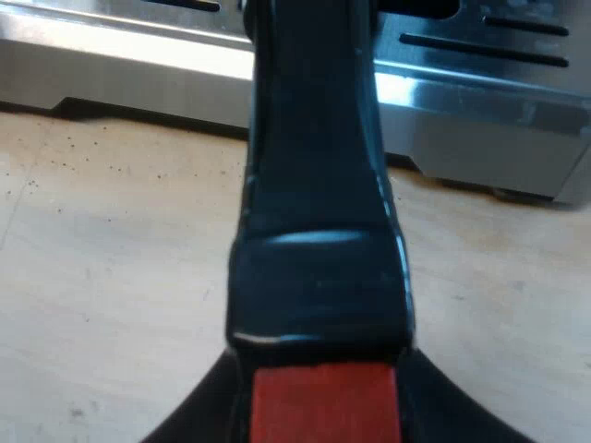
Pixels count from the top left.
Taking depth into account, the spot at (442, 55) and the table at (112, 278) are 17.0 cm apart.
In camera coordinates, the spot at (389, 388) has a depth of 7.6 cm.
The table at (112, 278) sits 25.1 cm from the camera.
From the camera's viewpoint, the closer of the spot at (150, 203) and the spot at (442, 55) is the spot at (442, 55).
